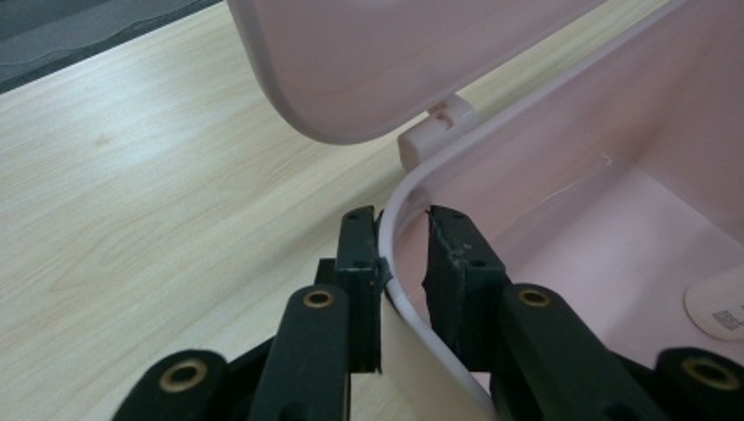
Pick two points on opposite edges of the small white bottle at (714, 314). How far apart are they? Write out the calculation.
Actual size: about 3.0 cm
Edge pixels: (714, 278), (714, 335)
Apparent size = 335 - 278 = 57 px
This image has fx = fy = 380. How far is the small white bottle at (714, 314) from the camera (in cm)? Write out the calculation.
Depth = focal length * actual size / apparent size = 380 * 3.0 / 57 = 20.0 cm
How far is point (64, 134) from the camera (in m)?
0.252
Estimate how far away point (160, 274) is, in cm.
20.6
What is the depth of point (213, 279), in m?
0.206
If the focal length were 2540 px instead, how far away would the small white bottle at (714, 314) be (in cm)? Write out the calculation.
Depth = focal length * actual size / apparent size = 2540 * 3.0 / 57 = 133.7 cm
